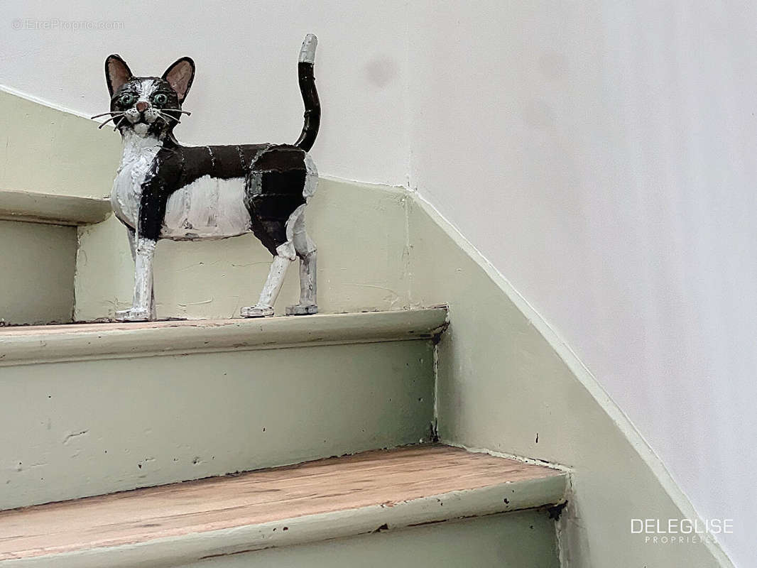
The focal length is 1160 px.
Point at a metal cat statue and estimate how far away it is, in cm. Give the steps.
Location: (209, 184)
Edges: (106, 79), (316, 302)
Size in the image = √((316 - 106)² + (302 - 79)²) = 306 px
Actual size ≈ 37.0 cm
Depth = focal length · actual size / size in the image = 1160 · 37.0 / 306 = 140.3 cm
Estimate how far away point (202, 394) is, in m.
1.268
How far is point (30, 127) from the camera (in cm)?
154.4
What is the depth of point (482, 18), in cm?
143.9
